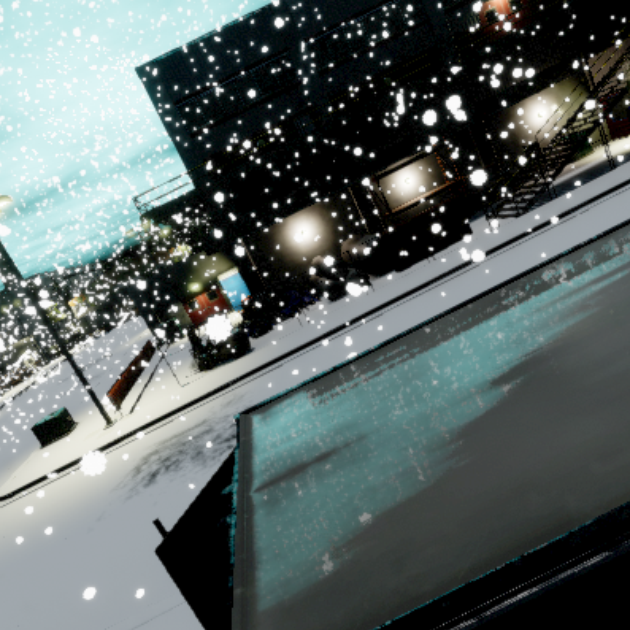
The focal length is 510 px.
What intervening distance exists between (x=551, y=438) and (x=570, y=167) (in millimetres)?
32558

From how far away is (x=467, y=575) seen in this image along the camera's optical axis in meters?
1.69

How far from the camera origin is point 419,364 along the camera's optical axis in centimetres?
352

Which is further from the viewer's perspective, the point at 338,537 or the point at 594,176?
the point at 594,176

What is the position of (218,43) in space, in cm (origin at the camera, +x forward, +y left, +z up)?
(2817, 532, 1473)

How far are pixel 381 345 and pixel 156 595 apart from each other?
764 centimetres

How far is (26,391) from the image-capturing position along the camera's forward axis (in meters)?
54.9

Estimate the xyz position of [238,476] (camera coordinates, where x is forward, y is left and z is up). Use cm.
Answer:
(309, 47, -101)

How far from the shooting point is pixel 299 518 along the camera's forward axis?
2.43 metres

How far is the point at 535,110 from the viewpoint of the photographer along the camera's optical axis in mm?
31629

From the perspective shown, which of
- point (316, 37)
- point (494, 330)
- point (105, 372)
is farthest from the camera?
point (105, 372)

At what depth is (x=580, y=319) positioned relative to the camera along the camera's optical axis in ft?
10.1

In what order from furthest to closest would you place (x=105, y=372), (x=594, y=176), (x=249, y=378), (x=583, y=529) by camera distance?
(x=105, y=372) → (x=594, y=176) → (x=249, y=378) → (x=583, y=529)

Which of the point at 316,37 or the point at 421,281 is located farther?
the point at 316,37

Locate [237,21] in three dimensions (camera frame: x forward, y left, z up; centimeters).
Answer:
(2804, 425, 1582)

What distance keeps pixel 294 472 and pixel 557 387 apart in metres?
1.46

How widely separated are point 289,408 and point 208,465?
34.4 ft

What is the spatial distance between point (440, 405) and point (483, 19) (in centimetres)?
3369

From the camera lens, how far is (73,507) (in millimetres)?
15042

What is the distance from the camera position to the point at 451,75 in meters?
30.3

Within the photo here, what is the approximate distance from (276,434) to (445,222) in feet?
68.4

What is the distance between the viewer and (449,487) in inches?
84.6

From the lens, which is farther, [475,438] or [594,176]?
[594,176]
